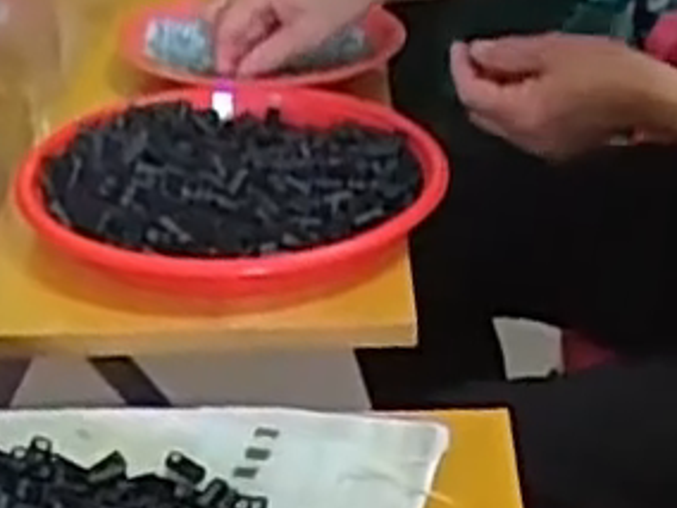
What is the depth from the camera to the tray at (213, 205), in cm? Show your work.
Opposite edges: (14, 188), (447, 188)
Real span across the line of sight ≈ 26.1 cm
Span in the image = 447 − 14 = 433 px
Focal length ≈ 1440 px
Distance from the camera = focal length × real span ÷ span in the image = 1440 × 26.1 ÷ 433 = 86.8 cm
